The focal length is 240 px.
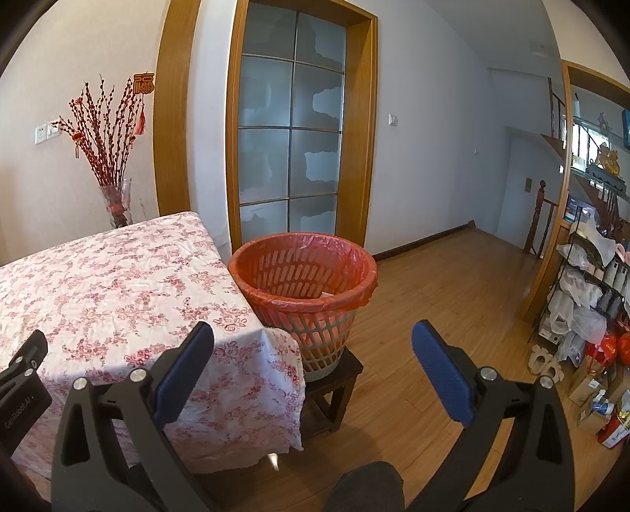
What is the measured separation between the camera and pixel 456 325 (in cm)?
134.5

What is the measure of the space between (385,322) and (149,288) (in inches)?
52.08

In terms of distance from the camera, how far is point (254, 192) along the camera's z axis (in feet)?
5.067

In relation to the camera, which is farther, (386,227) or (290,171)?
(386,227)

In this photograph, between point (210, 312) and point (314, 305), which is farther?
point (314, 305)

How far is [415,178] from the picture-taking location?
2.002 meters

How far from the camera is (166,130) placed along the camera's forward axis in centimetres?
82.8

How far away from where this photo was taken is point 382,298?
63.97 inches

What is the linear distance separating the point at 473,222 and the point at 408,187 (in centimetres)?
224.6

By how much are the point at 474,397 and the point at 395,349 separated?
4.179 ft

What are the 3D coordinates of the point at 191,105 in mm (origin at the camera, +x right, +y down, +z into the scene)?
(-564, -704, 851)

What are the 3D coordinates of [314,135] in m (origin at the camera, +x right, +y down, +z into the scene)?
(0.007, -0.886, 1.605)

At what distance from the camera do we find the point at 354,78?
1416 millimetres

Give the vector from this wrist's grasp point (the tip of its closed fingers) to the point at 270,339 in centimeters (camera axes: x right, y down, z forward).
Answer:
(-5.4, 6.5, 15.6)

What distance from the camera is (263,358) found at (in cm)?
29.2

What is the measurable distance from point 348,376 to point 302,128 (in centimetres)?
156.1

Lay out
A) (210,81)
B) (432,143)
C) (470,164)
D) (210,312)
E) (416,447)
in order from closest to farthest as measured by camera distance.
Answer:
(210,312)
(416,447)
(210,81)
(432,143)
(470,164)

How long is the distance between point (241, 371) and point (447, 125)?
9.162 feet

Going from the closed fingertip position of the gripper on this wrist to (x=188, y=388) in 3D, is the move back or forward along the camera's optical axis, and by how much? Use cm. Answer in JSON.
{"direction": "back", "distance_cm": 5.1}

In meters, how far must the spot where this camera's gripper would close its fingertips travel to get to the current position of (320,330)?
0.279

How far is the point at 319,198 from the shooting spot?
1.857 metres

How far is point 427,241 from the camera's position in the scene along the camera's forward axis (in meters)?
2.563

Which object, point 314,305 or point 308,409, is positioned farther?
point 308,409

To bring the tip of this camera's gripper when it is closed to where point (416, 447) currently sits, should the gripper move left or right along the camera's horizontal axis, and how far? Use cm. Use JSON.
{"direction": "right", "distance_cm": 40.4}

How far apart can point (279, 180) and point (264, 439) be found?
152.9cm

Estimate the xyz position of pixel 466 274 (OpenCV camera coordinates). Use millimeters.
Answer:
(1468, 160, 1983)

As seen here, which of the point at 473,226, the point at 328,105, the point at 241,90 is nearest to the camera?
the point at 241,90
